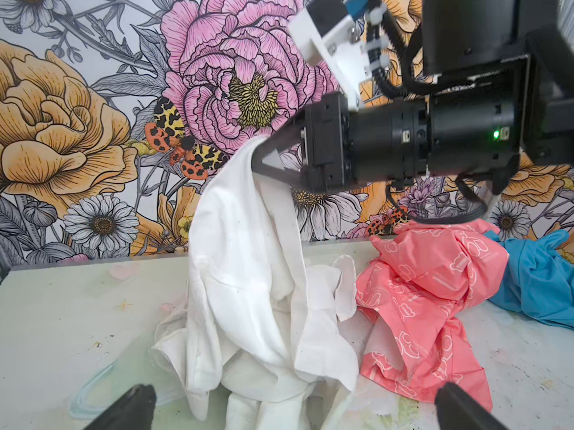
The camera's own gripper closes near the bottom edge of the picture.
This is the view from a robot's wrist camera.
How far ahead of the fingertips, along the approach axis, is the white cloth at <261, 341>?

14.3 centimeters.

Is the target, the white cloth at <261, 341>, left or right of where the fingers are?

Left.

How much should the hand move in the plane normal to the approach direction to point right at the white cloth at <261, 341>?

Left 3.1 centimeters; down 11.8 centimeters.

